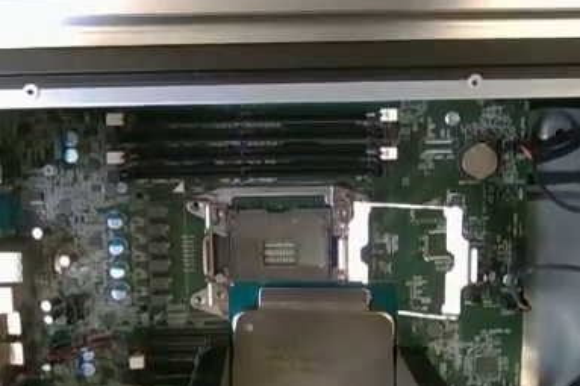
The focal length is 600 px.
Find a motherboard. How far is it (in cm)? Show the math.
Location: (138, 211)
Endpoints: (26, 267), (524, 253)
Size in the image = √((524 - 26)² + (267 - 253)²) = 498 px
Actual size ≈ 28.5 cm
Depth = focal length · actual size / size in the image = 600 · 28.5 / 498 = 34.3 cm
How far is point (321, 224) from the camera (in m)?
0.341
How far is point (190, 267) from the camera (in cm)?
34.5
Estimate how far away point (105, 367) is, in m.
0.351
